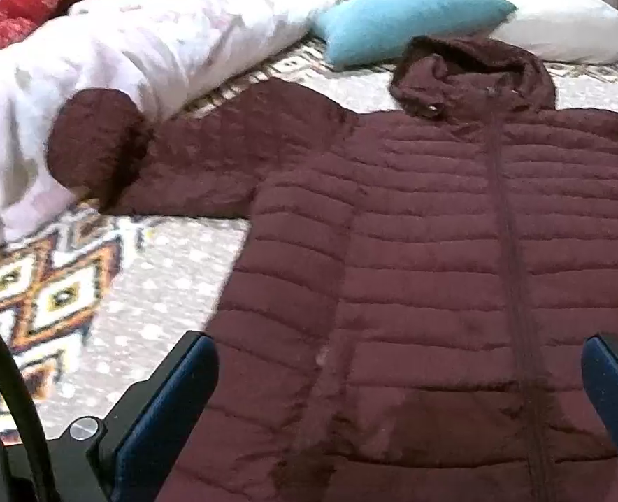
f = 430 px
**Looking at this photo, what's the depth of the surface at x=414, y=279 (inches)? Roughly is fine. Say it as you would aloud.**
thirteen inches

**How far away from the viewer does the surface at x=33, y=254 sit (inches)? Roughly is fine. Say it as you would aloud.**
nineteen inches

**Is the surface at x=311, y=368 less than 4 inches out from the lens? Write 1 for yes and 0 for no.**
0

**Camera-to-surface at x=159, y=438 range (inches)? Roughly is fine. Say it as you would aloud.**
three inches

